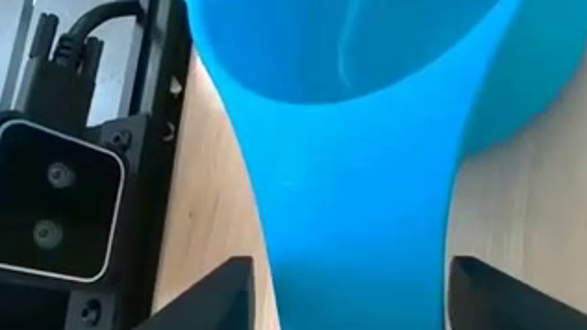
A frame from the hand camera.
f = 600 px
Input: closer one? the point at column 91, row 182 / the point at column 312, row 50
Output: point at column 312, row 50
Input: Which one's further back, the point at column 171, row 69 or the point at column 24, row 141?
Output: point at column 171, row 69
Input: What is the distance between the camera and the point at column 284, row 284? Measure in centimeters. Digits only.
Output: 11.0
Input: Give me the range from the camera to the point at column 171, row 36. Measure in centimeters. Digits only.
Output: 22.5
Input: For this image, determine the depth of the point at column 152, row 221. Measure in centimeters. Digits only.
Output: 20.3
